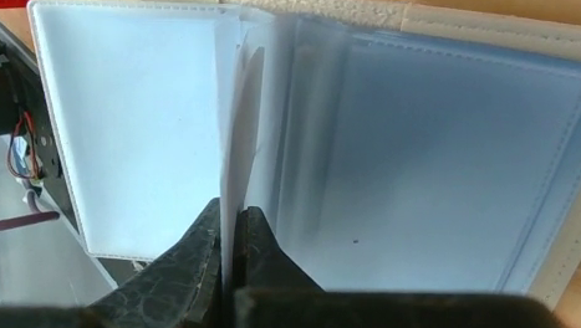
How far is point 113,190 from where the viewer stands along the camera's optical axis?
0.17 m

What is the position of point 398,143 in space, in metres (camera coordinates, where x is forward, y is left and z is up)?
(0.141, -0.028, 0.005)

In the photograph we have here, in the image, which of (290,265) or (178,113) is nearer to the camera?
(290,265)

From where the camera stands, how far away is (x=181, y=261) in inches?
3.94

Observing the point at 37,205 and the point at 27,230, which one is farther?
the point at 27,230

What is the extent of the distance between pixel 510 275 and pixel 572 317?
0.02m

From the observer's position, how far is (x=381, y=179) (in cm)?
14.7

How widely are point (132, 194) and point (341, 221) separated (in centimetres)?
6.7

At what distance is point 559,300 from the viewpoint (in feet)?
0.51

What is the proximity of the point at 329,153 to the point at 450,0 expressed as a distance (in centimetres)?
6.0

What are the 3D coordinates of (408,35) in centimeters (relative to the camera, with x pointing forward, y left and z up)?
(13.1, -2.9, 3.2)

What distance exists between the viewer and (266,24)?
0.430ft

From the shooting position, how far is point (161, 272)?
94mm

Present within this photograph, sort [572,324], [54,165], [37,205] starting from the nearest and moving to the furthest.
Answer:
[572,324]
[54,165]
[37,205]

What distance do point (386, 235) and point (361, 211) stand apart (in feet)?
0.03

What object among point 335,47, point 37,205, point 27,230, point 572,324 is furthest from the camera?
point 27,230

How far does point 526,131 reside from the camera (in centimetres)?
13.4

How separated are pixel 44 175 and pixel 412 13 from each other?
421 millimetres

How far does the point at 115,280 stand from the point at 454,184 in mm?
330

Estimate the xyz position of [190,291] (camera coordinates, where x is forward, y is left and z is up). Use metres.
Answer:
(0.085, 0.016, -0.020)

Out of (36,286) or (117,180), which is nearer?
(117,180)

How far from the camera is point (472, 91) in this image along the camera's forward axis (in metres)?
0.13

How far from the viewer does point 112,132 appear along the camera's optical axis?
0.16 meters
